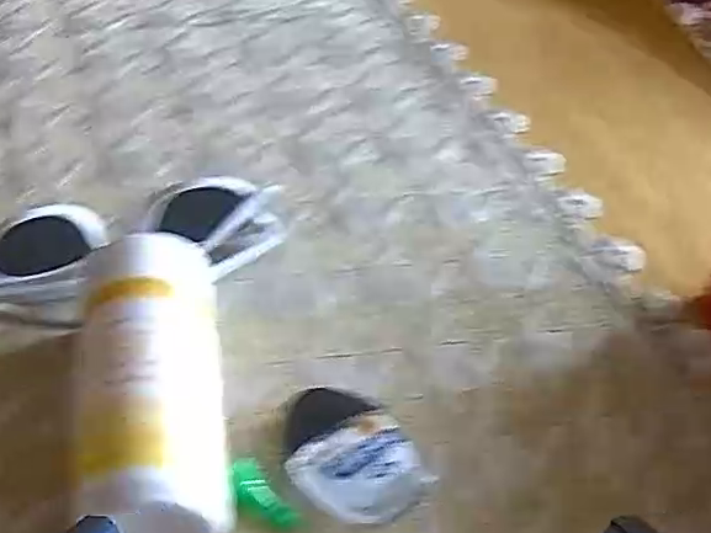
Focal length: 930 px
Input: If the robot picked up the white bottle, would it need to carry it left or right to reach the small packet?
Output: right
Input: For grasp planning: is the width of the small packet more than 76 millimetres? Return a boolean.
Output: false
